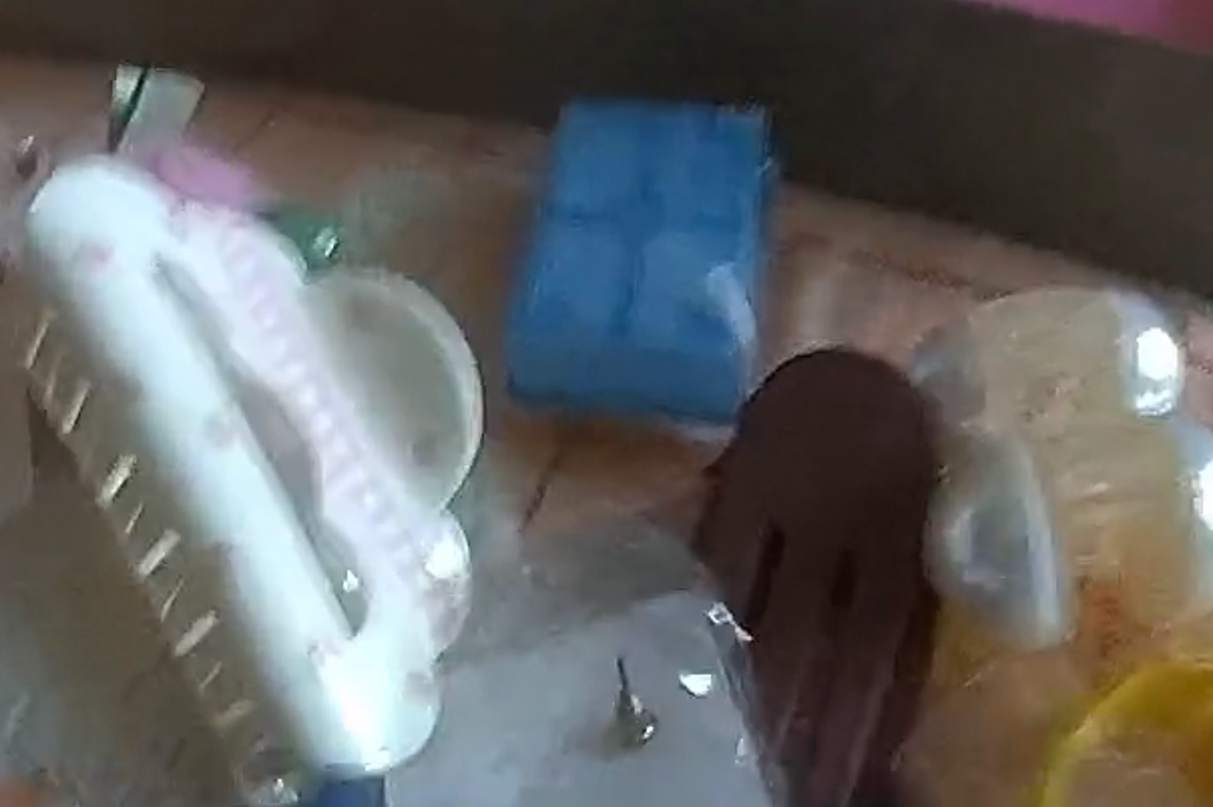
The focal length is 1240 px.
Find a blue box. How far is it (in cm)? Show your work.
Pixel: (647, 253)
Endpoints: (527, 242), (761, 275)
Size in the image = sqrt((761 - 527)**2 + (275 - 242)**2) = 236 px
True size ~ 3.0 cm
Depth = focal length * true size / size in the image = 1240 * 3.0 / 236 = 15.8 cm
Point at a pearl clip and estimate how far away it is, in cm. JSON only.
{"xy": [1077, 466], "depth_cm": 12.4}
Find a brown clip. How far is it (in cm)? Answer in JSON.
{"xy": [826, 488], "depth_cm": 13.8}
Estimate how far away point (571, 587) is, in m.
0.143
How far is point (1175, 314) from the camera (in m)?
0.165
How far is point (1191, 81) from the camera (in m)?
0.143
